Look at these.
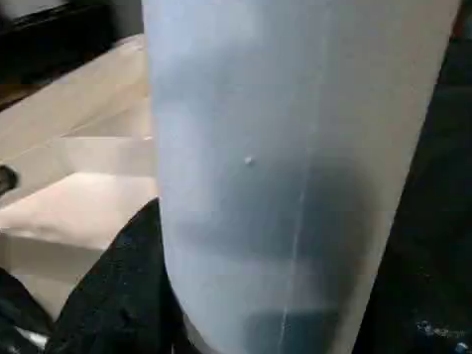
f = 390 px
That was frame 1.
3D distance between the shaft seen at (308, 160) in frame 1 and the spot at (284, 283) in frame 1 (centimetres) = 2
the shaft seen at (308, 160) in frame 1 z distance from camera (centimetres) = 5
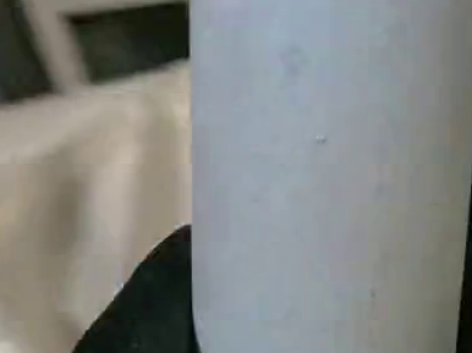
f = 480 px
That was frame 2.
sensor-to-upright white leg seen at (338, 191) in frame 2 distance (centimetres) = 6
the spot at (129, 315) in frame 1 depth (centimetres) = 6
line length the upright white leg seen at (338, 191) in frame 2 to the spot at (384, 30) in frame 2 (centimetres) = 2
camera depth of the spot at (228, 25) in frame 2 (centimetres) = 7
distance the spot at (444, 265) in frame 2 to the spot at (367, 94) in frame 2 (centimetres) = 3
